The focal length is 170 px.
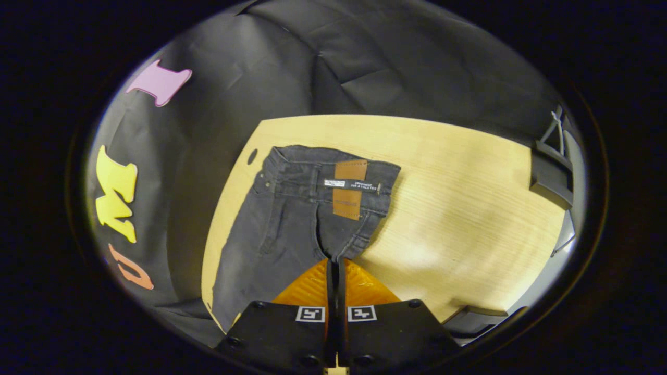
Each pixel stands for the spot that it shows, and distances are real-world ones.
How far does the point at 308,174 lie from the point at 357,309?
18.1 centimetres

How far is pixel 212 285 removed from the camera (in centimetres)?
40.7

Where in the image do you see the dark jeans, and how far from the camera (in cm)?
[292, 219], 21.4 cm

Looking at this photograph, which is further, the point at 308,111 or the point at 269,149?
the point at 308,111

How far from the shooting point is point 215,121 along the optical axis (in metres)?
0.406

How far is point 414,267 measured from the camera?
0.390 feet

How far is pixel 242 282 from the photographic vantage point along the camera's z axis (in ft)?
0.835

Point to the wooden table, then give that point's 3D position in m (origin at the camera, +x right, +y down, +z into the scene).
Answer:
(458, 208), at (0.106, 0.016, 0.113)

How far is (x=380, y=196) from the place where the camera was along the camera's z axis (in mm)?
146

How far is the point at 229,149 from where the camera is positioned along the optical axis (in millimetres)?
497

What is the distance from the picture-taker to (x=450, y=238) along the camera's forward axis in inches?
4.32

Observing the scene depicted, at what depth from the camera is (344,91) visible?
65.8 centimetres

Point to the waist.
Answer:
(333,166)

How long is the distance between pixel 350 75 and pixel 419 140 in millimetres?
654

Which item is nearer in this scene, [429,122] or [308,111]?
[429,122]

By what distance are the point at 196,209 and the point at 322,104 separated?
2.276 ft

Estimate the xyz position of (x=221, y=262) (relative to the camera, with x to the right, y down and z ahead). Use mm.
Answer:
(-319, 226, 351)

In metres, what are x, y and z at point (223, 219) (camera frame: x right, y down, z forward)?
(-0.351, 0.099, 0.440)

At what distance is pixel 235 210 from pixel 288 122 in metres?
0.298

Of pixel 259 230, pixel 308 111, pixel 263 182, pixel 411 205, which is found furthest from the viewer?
pixel 308 111
